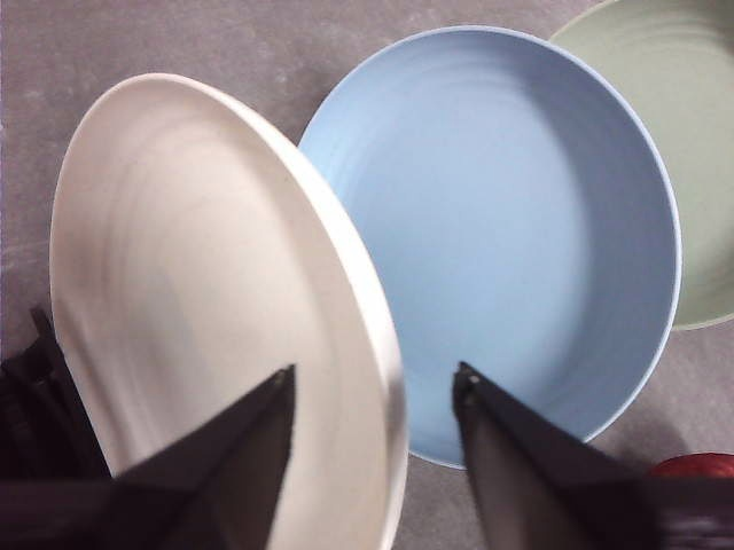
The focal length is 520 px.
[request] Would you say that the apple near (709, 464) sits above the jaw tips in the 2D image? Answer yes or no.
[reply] No.
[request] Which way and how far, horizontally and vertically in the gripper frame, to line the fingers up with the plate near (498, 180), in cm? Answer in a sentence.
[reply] Move the gripper 5.8 cm to the right and 2.8 cm up.
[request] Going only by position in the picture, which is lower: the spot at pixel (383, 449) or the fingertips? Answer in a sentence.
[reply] In the picture, the spot at pixel (383, 449) appears lower than the fingertips.
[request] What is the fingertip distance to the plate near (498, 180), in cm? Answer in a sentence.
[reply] Measured at the fingertips, my distance to the plate near (498, 180) is 14.5 cm.
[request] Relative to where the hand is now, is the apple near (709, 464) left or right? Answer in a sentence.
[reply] From the hand's current position, the apple near (709, 464) is to the right.
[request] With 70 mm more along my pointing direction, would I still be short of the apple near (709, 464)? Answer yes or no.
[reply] Yes.
